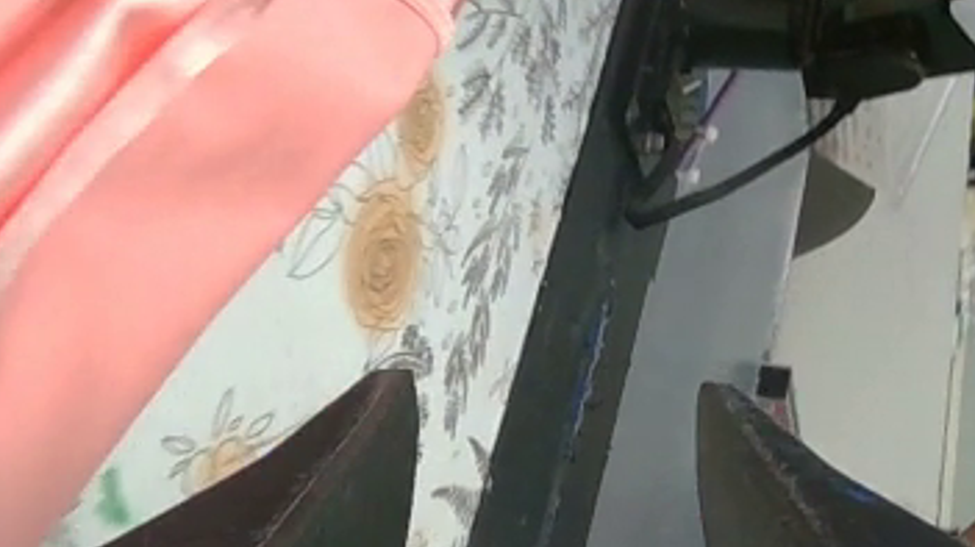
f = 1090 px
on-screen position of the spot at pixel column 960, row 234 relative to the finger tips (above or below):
above
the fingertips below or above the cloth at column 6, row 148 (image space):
below
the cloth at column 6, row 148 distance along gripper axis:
3 cm
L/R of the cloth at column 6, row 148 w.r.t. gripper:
left
